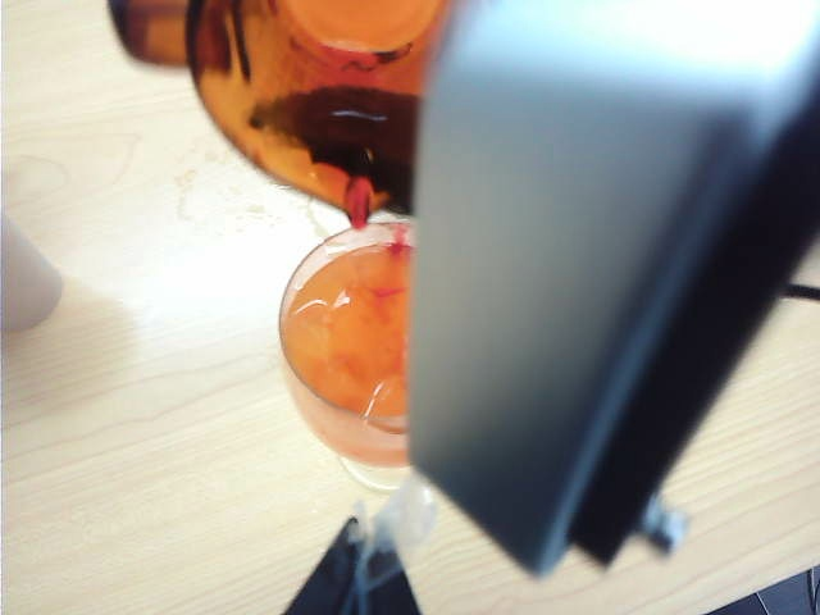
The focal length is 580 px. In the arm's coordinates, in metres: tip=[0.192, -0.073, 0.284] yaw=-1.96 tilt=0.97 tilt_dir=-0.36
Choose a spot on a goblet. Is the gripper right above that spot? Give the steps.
Goblet: at (346, 346)
Where the gripper would land: (415, 584)
Gap right in the image: about -0.017 m
Gap up in the image: about 0.063 m
Image right, in the arm's axes = (cos(yaw), sin(yaw)) = (cos(-1.96), sin(-1.96)) = (-0.379, -0.925)
Image up, in the arm's axes = (-sin(yaw), cos(yaw)) = (0.925, -0.379)
Move = gap right * image right + gap up * image up = -0.017 * (-0.379, -0.925) + 0.063 * (0.925, -0.379) = (0.065, -0.008) m
Target = tip + move = (0.192, -0.073) + (0.065, -0.008) = (0.257, -0.081) m
Length of the move = sqrt(0.065^2 + (-0.008)^2) = 0.065 m
Lined up (within 0.02 m)? 0.065 >= 0.02, so no
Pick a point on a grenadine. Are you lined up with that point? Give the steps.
Grenadine: at (360, 201)
Where the gripper would land: (415, 584)
Gap right in the image: about -0.006 m
Gap up in the image: about 0.069 m
Image right, in the arm's axes = (cos(yaw), sin(yaw)) = (cos(-1.96), sin(-1.96)) = (-0.379, -0.925)
Image up, in the arm's axes = (-sin(yaw), cos(yaw)) = (0.925, -0.379)
Move = gap right * image right + gap up * image up = -0.006 * (-0.379, -0.925) + 0.069 * (0.925, -0.379) = (0.066, -0.021) m
Target = tip + move = (0.192, -0.073) + (0.066, -0.021) = (0.258, -0.094) m
Length of the move = sqrt(0.066^2 + (-0.021)^2) = 0.069 m
Lined up (within 0.02 m)? 0.069 >= 0.02, so no
